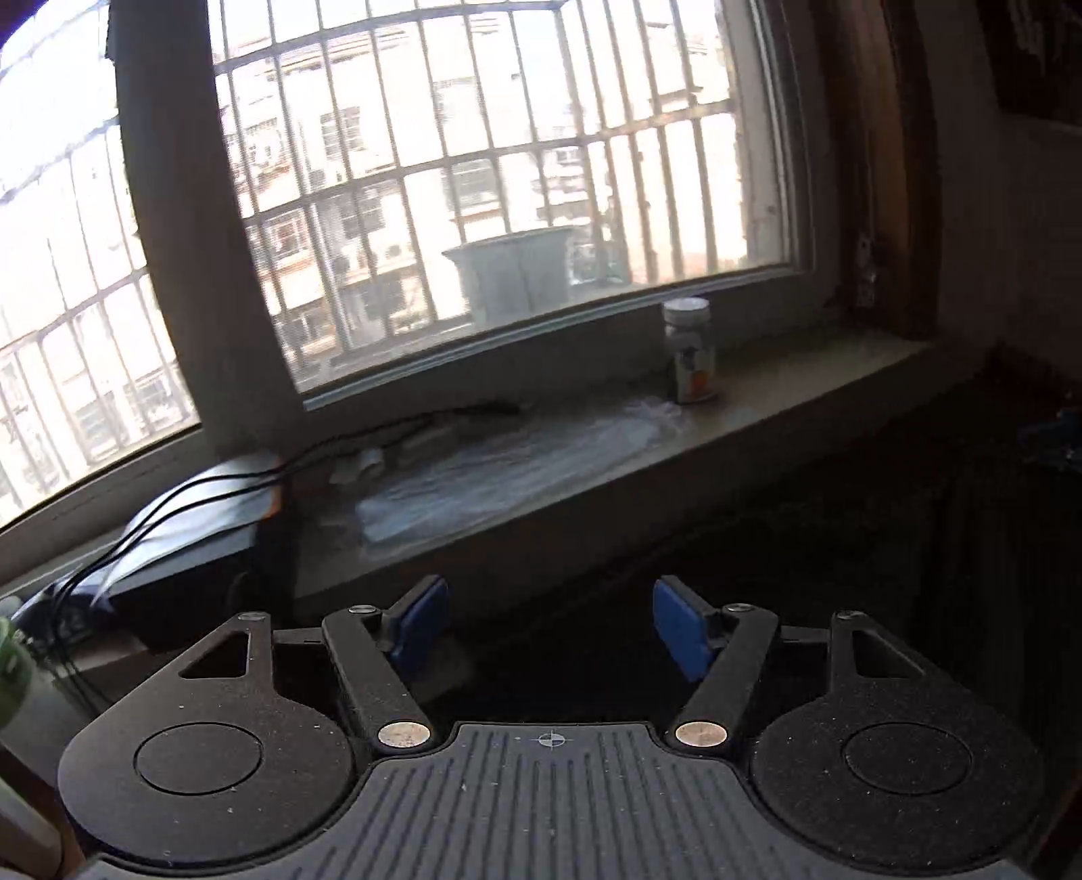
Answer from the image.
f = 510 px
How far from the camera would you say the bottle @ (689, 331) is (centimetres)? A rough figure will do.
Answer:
39 cm.
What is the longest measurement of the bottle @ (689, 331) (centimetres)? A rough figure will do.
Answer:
9 cm.
